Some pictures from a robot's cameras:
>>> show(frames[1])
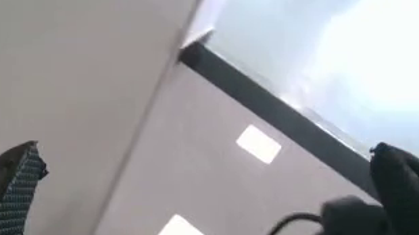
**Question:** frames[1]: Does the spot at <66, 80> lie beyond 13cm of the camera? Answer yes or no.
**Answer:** yes

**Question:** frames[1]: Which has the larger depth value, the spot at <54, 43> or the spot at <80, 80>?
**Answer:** the spot at <80, 80>

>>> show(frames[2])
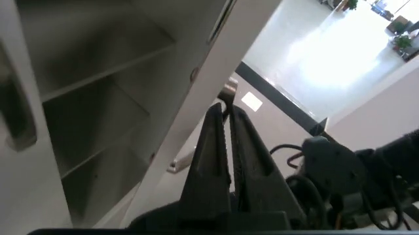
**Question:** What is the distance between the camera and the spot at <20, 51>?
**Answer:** 11cm

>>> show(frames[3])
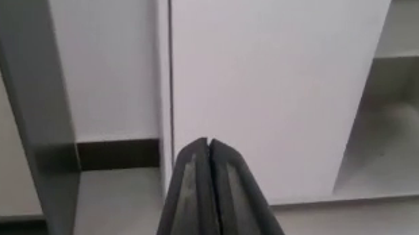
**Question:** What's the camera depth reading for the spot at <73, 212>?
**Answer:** 85cm

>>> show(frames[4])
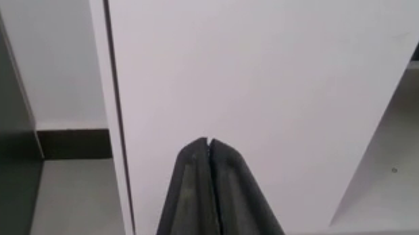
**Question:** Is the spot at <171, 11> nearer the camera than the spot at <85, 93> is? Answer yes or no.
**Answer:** yes

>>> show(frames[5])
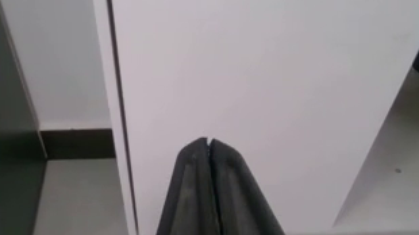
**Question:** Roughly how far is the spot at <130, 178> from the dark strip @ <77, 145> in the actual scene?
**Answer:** 38cm

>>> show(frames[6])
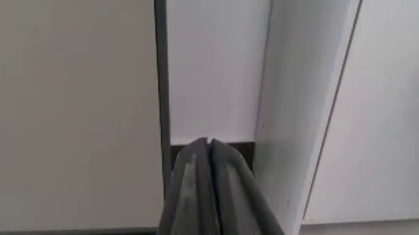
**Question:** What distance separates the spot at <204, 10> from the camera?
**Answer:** 77cm

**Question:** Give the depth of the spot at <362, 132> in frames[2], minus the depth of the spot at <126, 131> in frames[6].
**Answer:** 78cm

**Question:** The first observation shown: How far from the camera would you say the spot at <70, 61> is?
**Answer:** 26cm

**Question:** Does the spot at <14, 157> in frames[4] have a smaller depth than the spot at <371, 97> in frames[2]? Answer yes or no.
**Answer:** yes

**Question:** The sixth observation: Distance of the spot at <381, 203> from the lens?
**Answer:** 66cm

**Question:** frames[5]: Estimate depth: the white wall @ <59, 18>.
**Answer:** 66cm

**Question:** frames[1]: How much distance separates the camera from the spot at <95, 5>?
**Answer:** 26cm

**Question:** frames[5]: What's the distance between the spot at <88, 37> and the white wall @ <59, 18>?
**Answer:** 5cm

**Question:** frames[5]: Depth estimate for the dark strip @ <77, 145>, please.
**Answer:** 83cm

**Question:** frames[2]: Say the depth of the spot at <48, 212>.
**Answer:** 24cm

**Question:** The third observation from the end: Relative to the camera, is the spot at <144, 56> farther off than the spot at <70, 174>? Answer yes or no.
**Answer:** no

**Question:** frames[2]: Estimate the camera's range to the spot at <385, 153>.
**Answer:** 25cm

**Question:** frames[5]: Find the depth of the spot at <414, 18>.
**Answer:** 37cm

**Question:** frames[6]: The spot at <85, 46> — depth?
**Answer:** 47cm

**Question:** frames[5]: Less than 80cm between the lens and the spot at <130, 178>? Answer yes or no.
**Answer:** yes

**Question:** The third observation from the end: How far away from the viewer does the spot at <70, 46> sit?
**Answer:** 69cm

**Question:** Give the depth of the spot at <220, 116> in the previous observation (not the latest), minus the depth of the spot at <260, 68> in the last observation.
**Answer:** -41cm

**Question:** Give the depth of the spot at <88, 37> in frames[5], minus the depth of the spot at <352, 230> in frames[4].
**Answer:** 9cm

